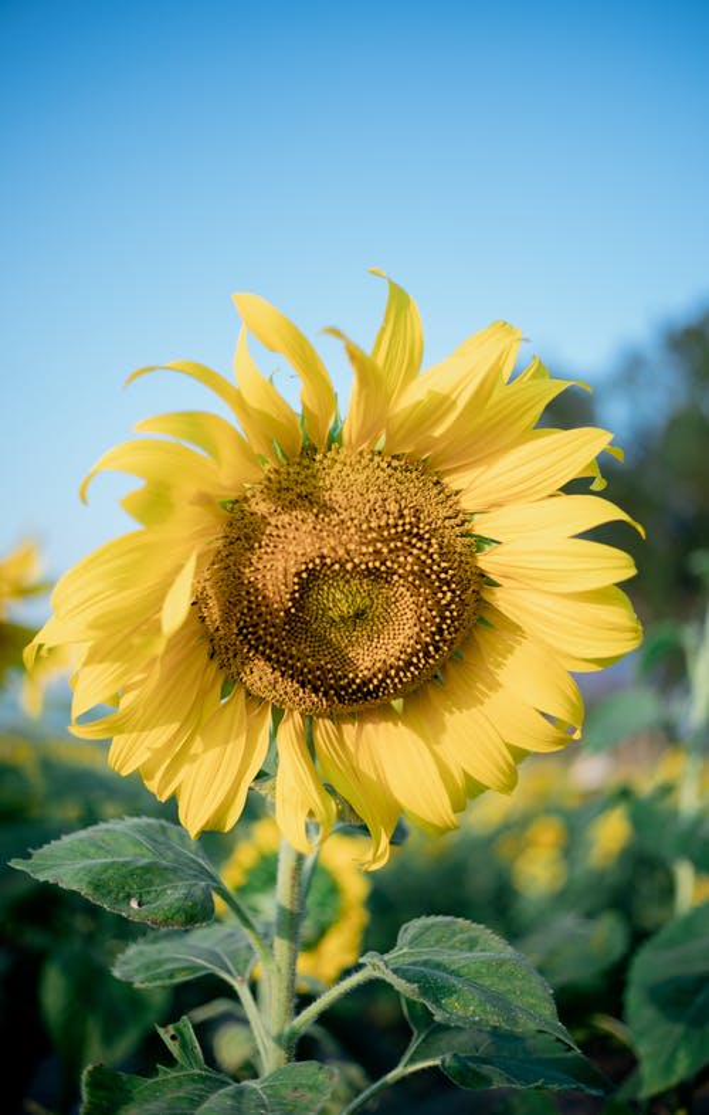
<question>Could you tell me how far apart the green foliage at (132,870) and the brown disk florets at (339,583) really are?
1. 4.8 inches
2. 10.1 inches</question>
<answer>1. 4.8 inches</answer>
<question>Between the sunflower at (346,586) and the green leaf at (209,1093), what's the distance?
1. 4.0 inches
2. 2.3 inches
3. 6.9 inches</question>
<answer>3. 6.9 inches</answer>
<question>Estimate the distance from the camera to the green leaf at (209,1093).
1. 16.9 inches
2. 76.2 inches
3. 35.9 inches</question>
<answer>1. 16.9 inches</answer>
<question>Can you tell how far the sunflower at (346,586) is from the camera?
1. 10.1 inches
2. 19.3 inches
3. 37.1 inches
4. 71.0 inches</question>
<answer>2. 19.3 inches</answer>
<question>The flower stem at (285,955) is how far from pixel (177,542)?
1. 12.6 inches
2. 26.1 inches
3. 6.0 inches</question>
<answer>3. 6.0 inches</answer>
